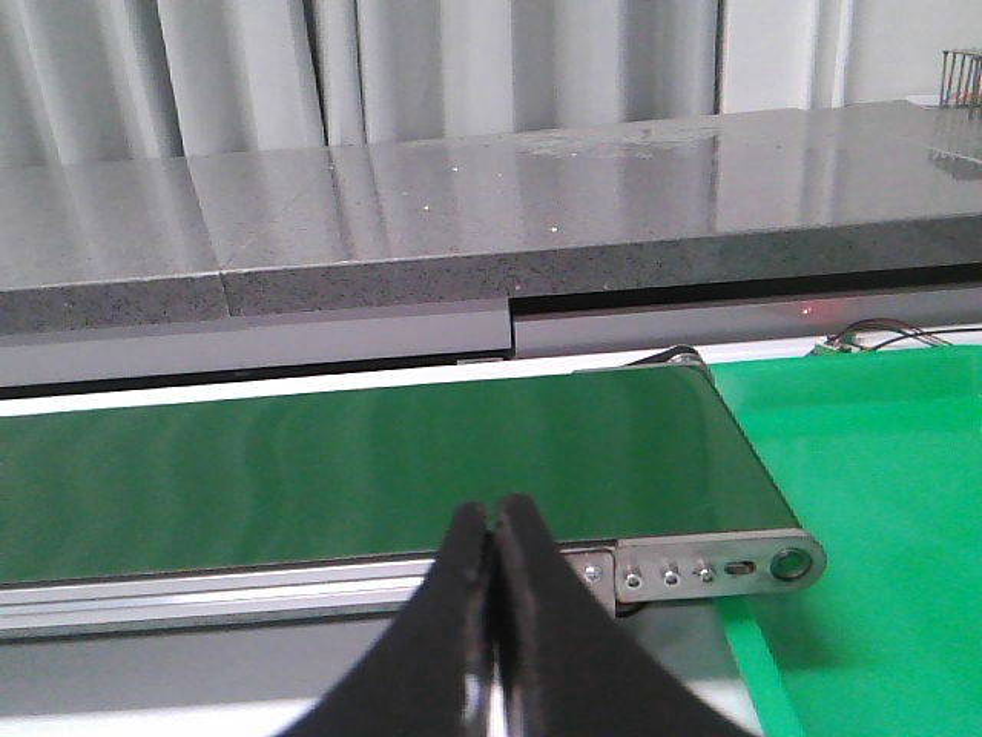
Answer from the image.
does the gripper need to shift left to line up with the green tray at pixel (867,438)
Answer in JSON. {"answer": false}
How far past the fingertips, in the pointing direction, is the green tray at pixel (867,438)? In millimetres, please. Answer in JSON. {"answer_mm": 324}
